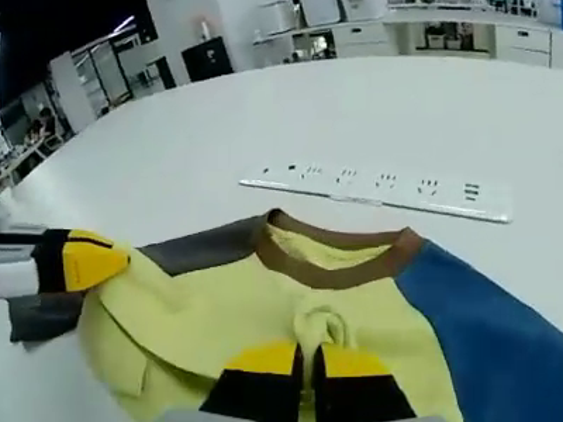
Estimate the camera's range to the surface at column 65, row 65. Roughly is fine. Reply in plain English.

425 cm, roughly.

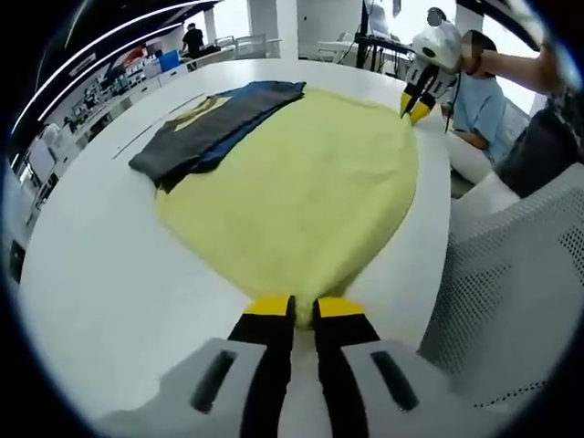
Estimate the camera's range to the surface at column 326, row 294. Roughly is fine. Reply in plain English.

12 cm, roughly.

